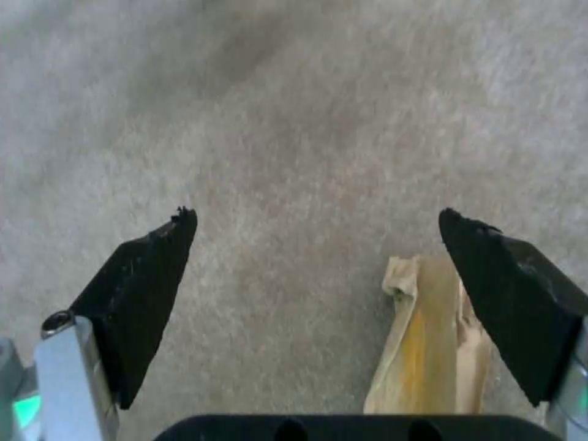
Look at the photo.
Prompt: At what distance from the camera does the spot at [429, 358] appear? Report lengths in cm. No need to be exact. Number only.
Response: 19

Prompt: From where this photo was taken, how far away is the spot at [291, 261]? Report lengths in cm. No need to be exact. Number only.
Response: 27

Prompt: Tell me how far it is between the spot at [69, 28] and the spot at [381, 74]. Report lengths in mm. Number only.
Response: 449

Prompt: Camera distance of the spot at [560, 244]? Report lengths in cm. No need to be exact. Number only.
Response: 24

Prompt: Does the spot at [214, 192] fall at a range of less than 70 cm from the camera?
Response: yes

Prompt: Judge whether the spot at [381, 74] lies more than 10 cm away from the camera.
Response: yes

